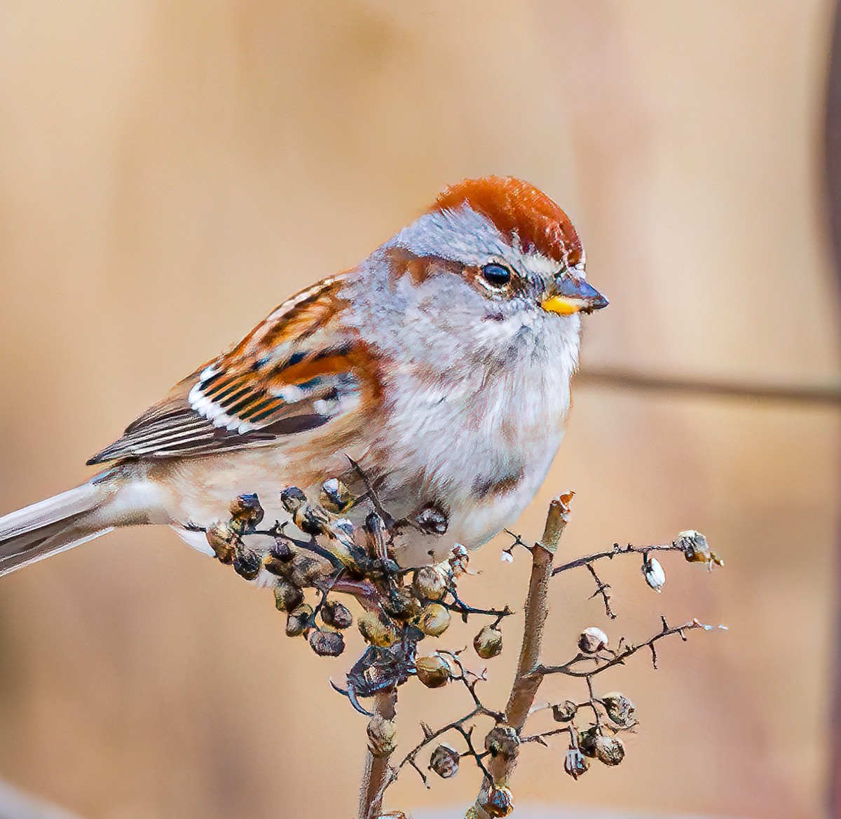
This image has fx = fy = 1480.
- the thin branch at pixel (624, 652) major axis length (cm): 3.2
- depth at the thin branch at pixel (624, 652) (cm): 24.4
